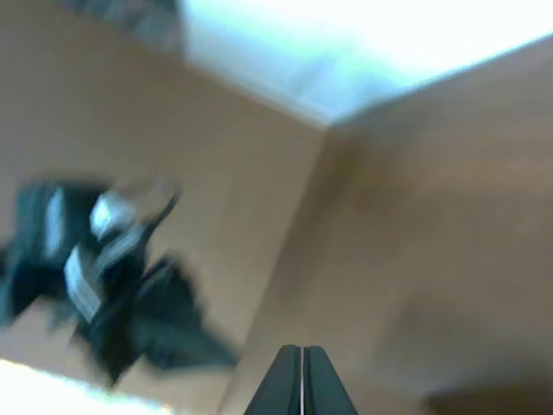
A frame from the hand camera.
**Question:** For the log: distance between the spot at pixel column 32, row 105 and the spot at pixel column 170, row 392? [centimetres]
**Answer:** I'd say 72.4 centimeters.

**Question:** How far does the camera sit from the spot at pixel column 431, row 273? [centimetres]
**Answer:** 37.7 centimeters, roughly.

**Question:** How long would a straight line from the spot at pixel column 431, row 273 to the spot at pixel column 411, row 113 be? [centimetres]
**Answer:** Roughly 26.2 centimeters in a straight line.

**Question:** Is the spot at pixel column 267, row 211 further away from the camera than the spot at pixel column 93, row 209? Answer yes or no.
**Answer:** Yes

